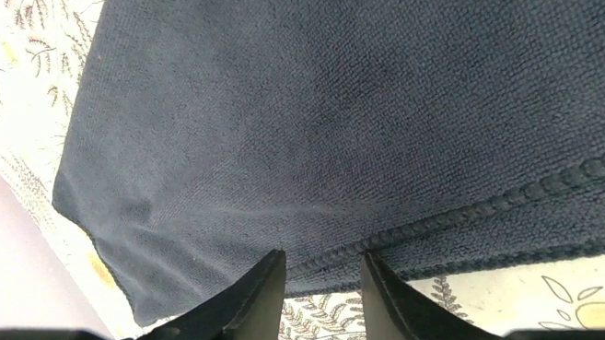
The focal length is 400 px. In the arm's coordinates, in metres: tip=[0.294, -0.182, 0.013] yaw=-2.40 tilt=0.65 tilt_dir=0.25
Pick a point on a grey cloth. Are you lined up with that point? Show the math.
Grey cloth: at (459, 127)
Spot straight below the gripper: (334, 248)
Gap right in the image ~ 0.038 m
Gap up in the image ~ 0.058 m
Image right, in the arm's axes = (cos(yaw), sin(yaw)) = (cos(-2.40), sin(-2.40)) = (-0.737, -0.675)
Image up, in the arm's axes = (-sin(yaw), cos(yaw)) = (0.675, -0.737)
Move = gap right * image right + gap up * image up = 0.038 * (-0.737, -0.675) + 0.058 * (0.675, -0.737) = (0.011, -0.068) m
Goal = tip + move = (0.294, -0.182) + (0.011, -0.068) = (0.305, -0.250) m
Length of the move = sqrt(0.011**2 + (-0.068)**2) = 0.069 m
Lined up (within 0.02 m)? 0.069 >= 0.02, so no
